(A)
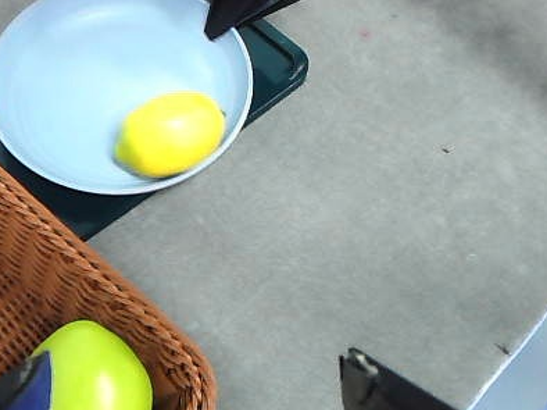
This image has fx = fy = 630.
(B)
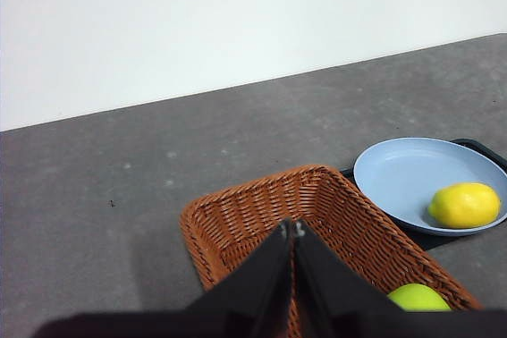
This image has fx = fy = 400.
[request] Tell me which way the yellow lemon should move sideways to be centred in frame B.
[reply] left
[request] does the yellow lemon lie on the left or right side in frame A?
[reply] left
